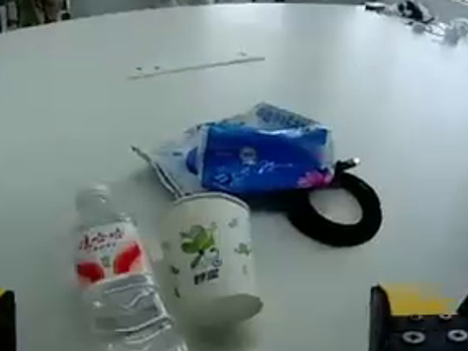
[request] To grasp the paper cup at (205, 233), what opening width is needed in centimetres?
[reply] 5.6
